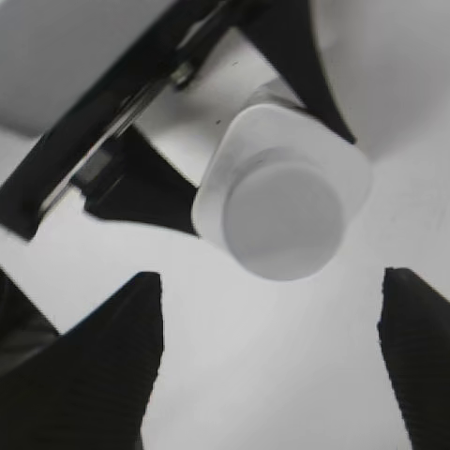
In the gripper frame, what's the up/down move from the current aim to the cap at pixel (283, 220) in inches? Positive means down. -0.4
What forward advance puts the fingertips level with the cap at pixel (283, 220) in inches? 1.1
